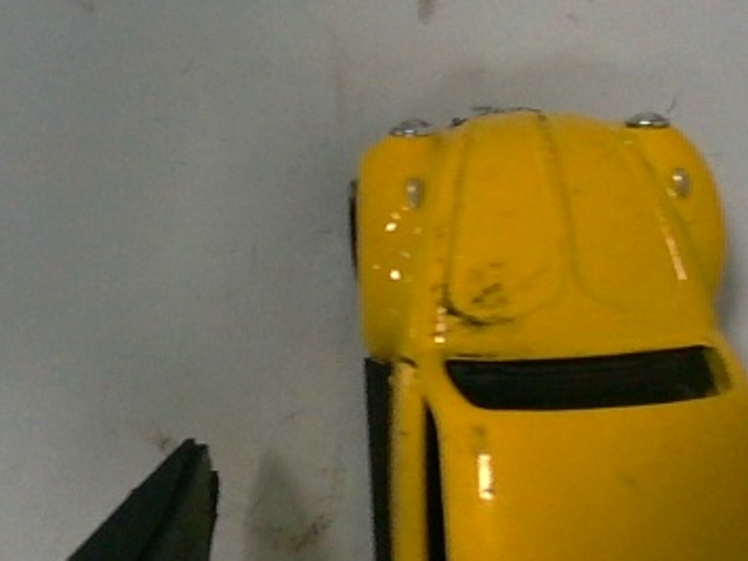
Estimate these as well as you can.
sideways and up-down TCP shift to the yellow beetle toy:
Right by 1.3 cm, then up by 1.3 cm
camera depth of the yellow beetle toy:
8.3 cm
